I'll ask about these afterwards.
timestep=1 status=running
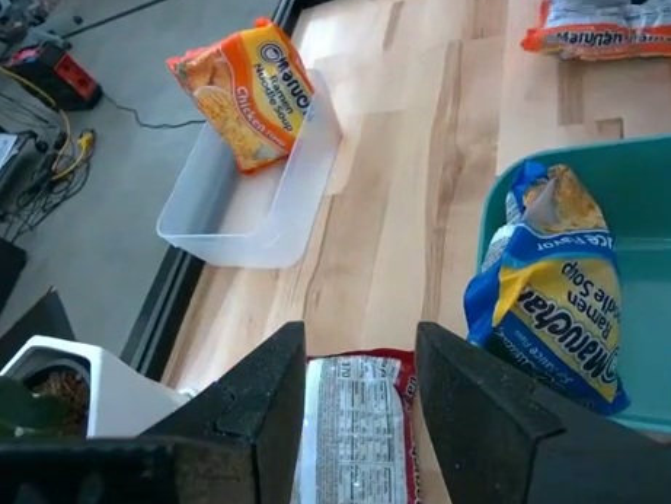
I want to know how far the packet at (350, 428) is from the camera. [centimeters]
28.4 cm
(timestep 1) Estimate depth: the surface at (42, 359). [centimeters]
28.4 cm
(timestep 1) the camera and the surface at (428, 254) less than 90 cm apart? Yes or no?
Yes
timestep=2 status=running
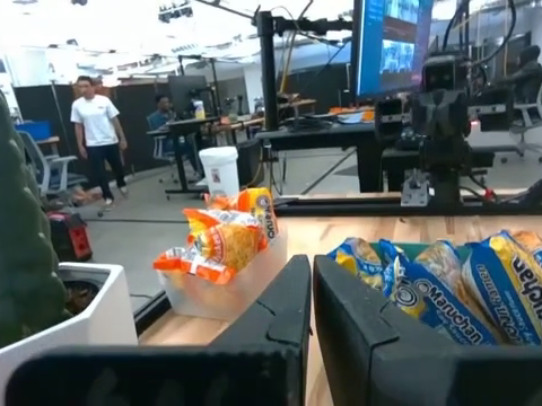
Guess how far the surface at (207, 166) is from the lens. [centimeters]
447.2 cm
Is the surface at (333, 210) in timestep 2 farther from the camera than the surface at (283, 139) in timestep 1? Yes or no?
Yes
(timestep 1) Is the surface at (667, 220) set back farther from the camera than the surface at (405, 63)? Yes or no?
No
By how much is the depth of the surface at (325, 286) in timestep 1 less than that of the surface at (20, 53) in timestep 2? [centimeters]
433.0 cm
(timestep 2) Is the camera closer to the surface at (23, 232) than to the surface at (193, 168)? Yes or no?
Yes
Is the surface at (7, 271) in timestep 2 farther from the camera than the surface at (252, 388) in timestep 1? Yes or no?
Yes
